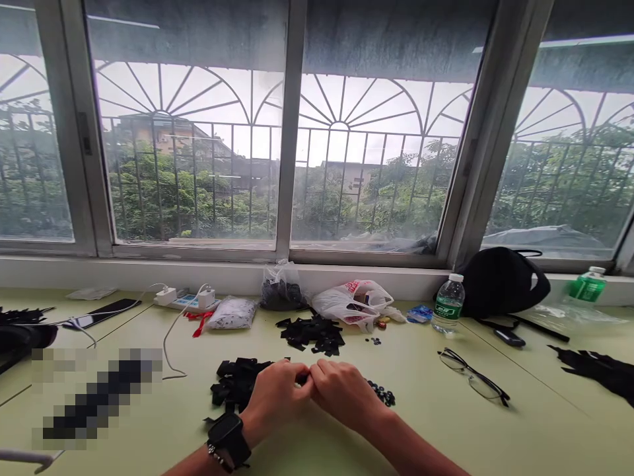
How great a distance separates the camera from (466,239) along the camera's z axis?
2.760 feet

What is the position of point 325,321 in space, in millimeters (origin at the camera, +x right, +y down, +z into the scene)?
(23, 332, 633)

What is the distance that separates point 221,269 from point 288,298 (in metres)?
0.616

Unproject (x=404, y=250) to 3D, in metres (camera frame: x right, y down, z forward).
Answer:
(0.387, 0.074, 0.946)

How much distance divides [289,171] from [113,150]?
9116 millimetres

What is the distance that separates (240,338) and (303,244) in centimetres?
68.6

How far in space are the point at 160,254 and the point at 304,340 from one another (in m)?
0.684

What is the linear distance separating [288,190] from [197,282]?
844 millimetres

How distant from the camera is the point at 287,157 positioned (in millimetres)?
699

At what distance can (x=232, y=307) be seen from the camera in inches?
24.25

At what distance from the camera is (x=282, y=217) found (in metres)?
0.760

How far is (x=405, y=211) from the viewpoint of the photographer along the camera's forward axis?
2.137 metres

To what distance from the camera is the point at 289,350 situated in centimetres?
50.8

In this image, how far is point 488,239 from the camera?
1.096m

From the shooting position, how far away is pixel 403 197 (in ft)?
8.022

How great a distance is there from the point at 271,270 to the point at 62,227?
863 millimetres

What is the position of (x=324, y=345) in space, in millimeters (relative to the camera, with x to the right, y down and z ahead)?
(17, 357, 532)

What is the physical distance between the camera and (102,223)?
0.738 metres
